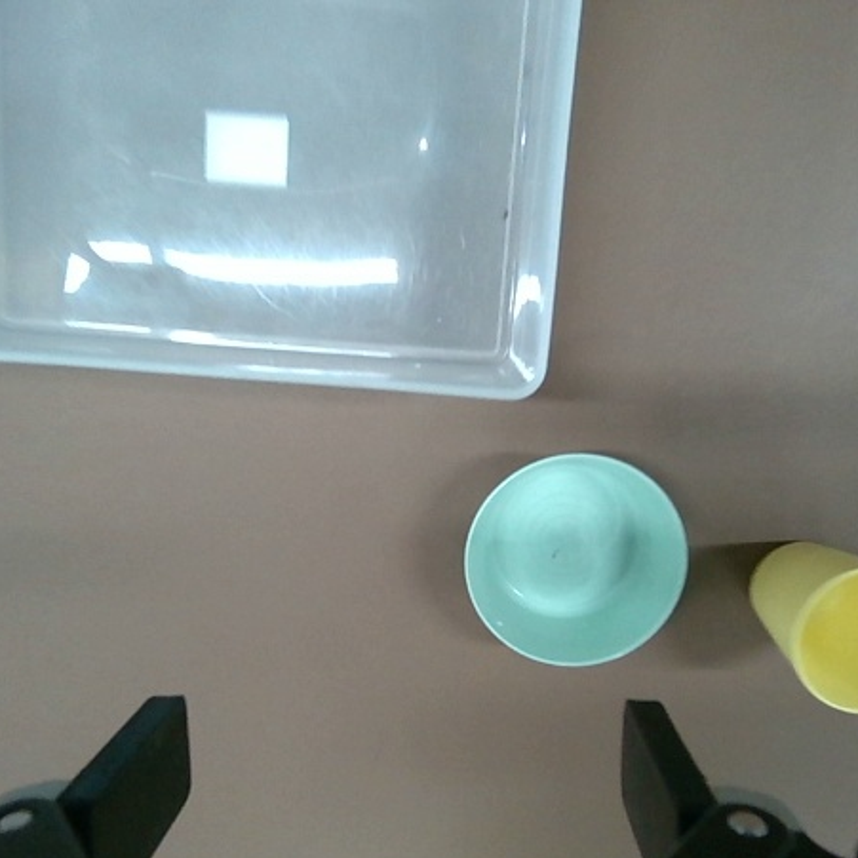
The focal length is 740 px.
> how far is the bowl seen at (577, 556) off the gripper centerline, left or right? Tell me briefly.
Roughly 8.5 centimeters to the right.
> Along the gripper's forward direction, how far do the fingertips have left to the bowl seen at (577, 556)? Tell me briefly.
Approximately 27.6 centimeters.
> does the gripper need to shift right to line up with the cup seen at (853, 623)
(Y/N)
Y
> By how much should the gripper move forward to bring its tips level with the cup seen at (853, 623)? Tell me briefly.
It's 24.4 centimeters.
